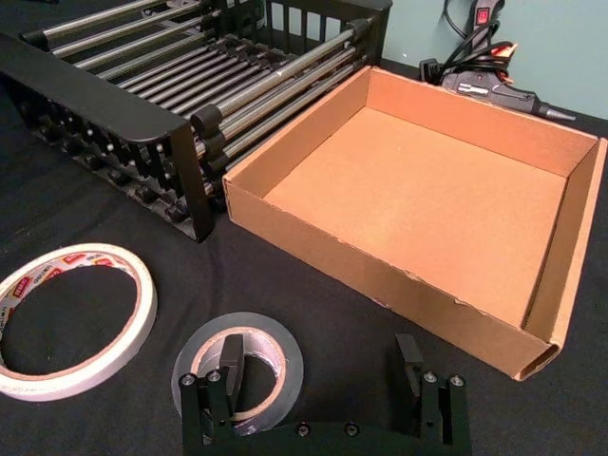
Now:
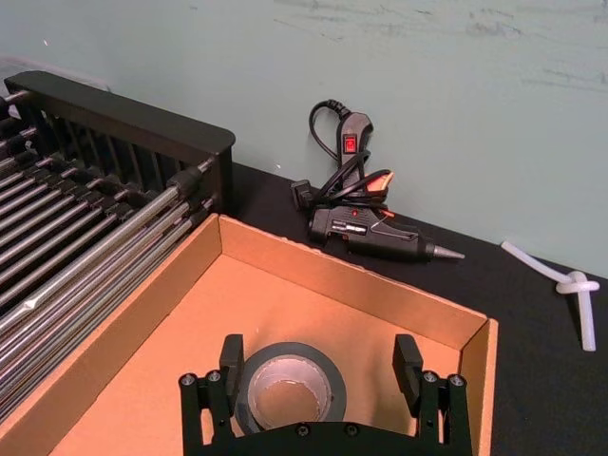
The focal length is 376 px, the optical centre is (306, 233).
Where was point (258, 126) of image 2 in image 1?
[394, 14]
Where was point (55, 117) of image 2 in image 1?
[240, 2]
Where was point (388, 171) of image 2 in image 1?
[511, 43]
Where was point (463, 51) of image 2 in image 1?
out of view
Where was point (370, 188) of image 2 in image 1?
[495, 54]
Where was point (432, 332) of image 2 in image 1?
[543, 162]
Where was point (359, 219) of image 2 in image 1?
[483, 82]
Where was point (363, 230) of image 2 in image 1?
[485, 91]
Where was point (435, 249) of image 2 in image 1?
[548, 111]
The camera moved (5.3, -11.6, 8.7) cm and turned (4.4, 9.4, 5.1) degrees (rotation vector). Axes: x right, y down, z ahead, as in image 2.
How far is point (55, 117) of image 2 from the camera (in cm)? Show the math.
Same point in image 1: (240, 2)
Lens distortion: small
Without the rotation = (240, 2) rotated by (-4.4, -9.4, -5.1) degrees = (159, 40)
Parallax in x = 159 − 55 = 104 px
Pixels from centre = 159 − 306 = -147 px
Depth = (focal length × move right − pixels from centre × move ahead) ÷ parallax = (376 × 5.3 − (-147) × 8.7) ÷ 104 = (1992.8 − (-1278.9)) ÷ 104 = 3271.7 ÷ 104 = 31.5 cm
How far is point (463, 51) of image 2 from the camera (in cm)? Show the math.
Same point in image 1: out of view, so can't triangulate
Depth by eye ≈ 24.4 cm
